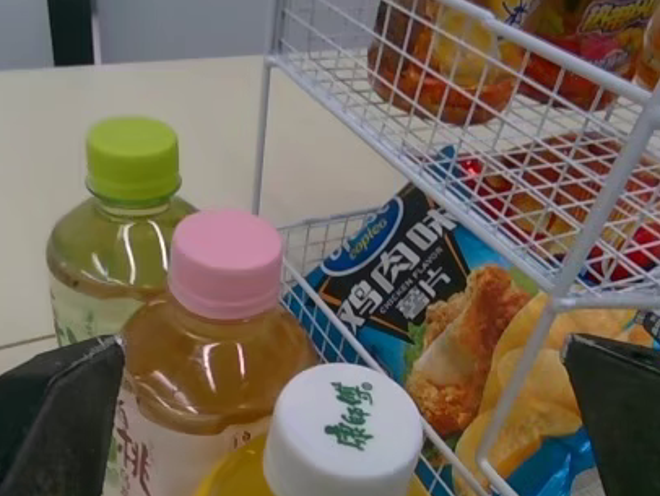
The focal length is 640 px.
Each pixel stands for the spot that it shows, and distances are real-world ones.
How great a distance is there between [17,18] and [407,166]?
0.686 m

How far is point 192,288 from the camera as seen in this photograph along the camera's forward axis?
16.1 cm

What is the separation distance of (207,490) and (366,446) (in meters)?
0.043

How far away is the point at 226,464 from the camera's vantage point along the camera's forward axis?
0.455 feet

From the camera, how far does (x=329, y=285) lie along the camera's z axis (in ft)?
1.041

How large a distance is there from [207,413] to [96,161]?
0.089 meters

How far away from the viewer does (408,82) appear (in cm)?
24.7

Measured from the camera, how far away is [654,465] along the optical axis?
78 millimetres

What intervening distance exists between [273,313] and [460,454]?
110 mm

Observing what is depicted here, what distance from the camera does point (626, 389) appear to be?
0.086 meters

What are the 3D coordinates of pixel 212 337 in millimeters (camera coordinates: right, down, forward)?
(-32, 24, 169)

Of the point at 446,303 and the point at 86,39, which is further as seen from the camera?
the point at 86,39

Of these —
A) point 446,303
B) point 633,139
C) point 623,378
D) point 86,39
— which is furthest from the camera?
point 86,39

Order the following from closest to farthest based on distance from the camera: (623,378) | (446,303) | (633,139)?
(623,378), (633,139), (446,303)

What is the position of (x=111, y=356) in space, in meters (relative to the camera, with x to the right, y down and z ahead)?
(-0.033, 0.016, 0.093)

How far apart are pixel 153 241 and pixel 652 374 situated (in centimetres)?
16.4

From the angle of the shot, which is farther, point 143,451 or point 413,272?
point 413,272

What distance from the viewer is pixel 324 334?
0.309 m

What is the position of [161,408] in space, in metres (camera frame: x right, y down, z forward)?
(-0.045, 0.043, 0.165)

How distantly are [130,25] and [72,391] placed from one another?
2.749ft

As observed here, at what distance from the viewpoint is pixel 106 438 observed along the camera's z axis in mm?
90

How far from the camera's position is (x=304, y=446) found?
0.372 feet
